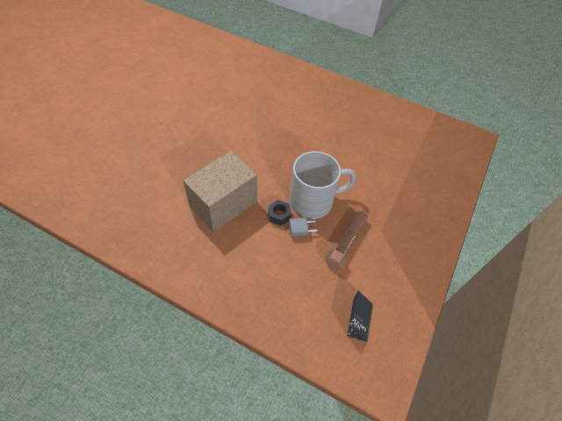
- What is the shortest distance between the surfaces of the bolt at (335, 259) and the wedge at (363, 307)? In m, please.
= 0.050
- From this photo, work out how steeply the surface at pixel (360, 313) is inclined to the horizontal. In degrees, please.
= 50
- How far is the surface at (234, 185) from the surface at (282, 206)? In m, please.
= 0.109
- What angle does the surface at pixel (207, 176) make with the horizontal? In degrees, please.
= 0
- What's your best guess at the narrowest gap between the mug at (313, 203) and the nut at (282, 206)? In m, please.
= 0.007
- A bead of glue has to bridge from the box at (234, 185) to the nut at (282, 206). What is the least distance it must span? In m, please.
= 0.030
